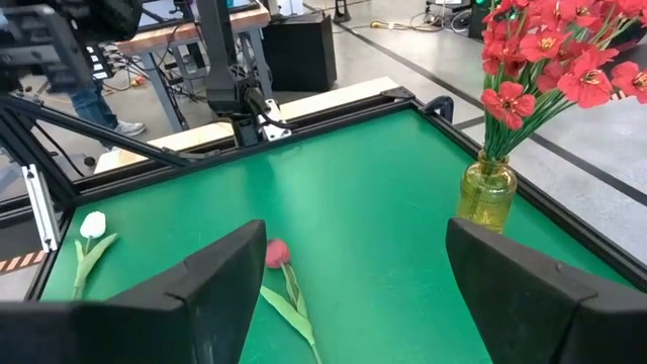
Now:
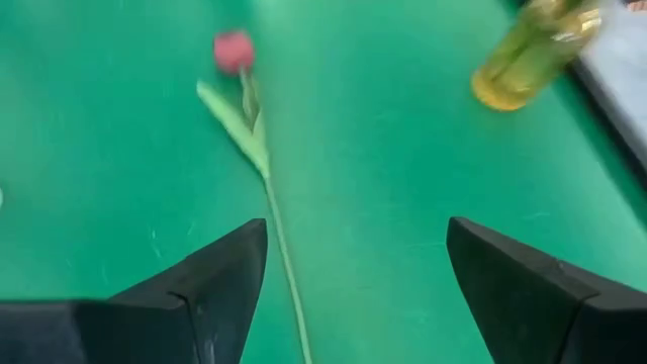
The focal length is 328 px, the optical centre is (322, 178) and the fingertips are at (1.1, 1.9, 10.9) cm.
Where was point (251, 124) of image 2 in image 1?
[295, 303]
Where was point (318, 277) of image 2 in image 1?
out of view
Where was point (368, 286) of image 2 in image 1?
out of view
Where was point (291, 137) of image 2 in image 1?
[326, 307]
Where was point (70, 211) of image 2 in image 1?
out of view
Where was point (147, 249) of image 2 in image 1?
out of view
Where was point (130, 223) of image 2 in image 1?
out of view
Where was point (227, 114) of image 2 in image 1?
[277, 299]
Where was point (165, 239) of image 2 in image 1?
out of view
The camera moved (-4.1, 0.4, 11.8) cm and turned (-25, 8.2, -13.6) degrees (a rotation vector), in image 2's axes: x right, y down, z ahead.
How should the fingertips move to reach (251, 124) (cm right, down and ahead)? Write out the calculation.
In image 1: (295, 303)
Lens distortion: small
With the camera's turn undone = (295, 303) rotated by (25, -8.2, 13.6) degrees = (238, 142)
Disparity in y = 142 - 124 = 18 px
Pixels from centre = 142 - 178 = -36 px
Depth = (focal length * move down - pixels from centre * move ahead) / disparity = (328 * 0.4 - (-36) * 11.8) / 18 = (131.2 - (-424.8)) / 18 = 556 / 18 = 30.9 cm
Right of the camera = (x - centre x) * depth / focal length = (251 - 322) * 30.9 / 328 = -6.7 cm
Down from the camera = (y - centre y) * depth / focal length = (124 - 178) * 30.9 / 328 = -5.1 cm
Offset = (right, down, depth) - fingertips = (-6.7, -5.1, 30.9) - (1.1, 1.9, 10.9) = (-7.8, -7.0, 20.0) cm
Is that point where the fingertips would close? no
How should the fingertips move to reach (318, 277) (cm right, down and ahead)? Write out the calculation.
In image 1: out of view, so can't triangulate
Depth: about 25.8 cm
Right of the camera = (x - centre x) * depth / focal length = (318 - 322) * 25.8 / 328 = -0.3 cm
Down from the camera = (y - centre y) * depth / focal length = (277 - 178) * 25.8 / 328 = 7.8 cm
Offset = (right, down, depth) - fingertips = (-0.3, 7.8, 25.8) - (1.1, 1.9, 10.9) = (-1.4, 5.9, 14.9) cm
Is that point where the fingertips would close? no
